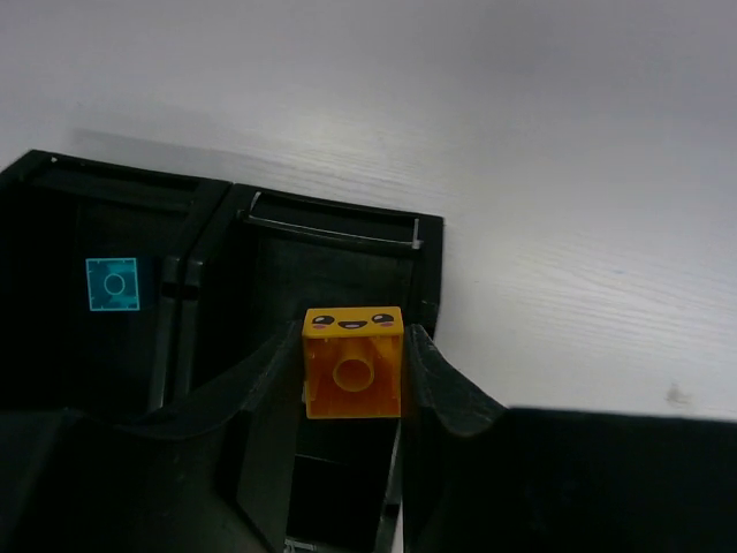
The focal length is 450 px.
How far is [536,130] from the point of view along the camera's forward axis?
0.880ft

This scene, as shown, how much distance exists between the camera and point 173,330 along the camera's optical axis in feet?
0.702

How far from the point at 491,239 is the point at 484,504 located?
0.788 ft

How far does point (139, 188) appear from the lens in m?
0.251

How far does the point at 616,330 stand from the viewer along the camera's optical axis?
0.912 feet

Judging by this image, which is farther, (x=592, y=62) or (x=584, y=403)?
(x=584, y=403)

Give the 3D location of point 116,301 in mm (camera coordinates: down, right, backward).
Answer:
(11, -150, -272)

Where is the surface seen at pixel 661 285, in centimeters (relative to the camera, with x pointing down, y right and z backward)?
(0.1, 18.3, -27.3)

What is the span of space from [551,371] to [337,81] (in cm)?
22.4

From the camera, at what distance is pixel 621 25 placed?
0.259 meters

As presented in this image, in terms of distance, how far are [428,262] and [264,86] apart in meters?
0.154

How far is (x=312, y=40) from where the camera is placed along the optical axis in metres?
0.271

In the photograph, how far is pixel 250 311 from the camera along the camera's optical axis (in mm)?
290

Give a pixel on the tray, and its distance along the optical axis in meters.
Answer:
(346, 219), 0.251 meters

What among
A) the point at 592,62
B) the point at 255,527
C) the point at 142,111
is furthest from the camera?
the point at 142,111

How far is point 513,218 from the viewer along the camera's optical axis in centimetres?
27.5

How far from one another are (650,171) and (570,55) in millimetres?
83

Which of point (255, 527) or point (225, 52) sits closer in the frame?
point (255, 527)

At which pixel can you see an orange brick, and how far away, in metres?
[351, 364], 0.143 metres
